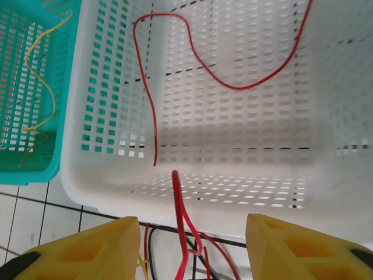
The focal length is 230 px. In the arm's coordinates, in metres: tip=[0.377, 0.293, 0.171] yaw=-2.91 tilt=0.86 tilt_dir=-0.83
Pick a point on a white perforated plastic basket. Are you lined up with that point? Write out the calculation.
White perforated plastic basket: pixel (233, 117)
Where the gripper would land, going straight down: (233, 219)
Gap right in the image: about -0.027 m
Gap up in the image: about 0.101 m
Image right, in the arm's axes = (cos(yaw), sin(yaw)) = (cos(-2.91), sin(-2.91)) = (-0.973, -0.230)
Image up, in the arm's axes = (-sin(yaw), cos(yaw)) = (0.230, -0.973)
Move = gap right * image right + gap up * image up = -0.027 * (-0.973, -0.230) + 0.101 * (0.230, -0.973) = (0.050, -0.092) m
New position = tip + move = (0.377, 0.293) + (0.050, -0.092) = (0.427, 0.201) m
Length of the move = sqrt(0.050^2 + (-0.092)^2) = 0.105 m
Lined up (within 0.02 m)? 0.105 >= 0.02, so no
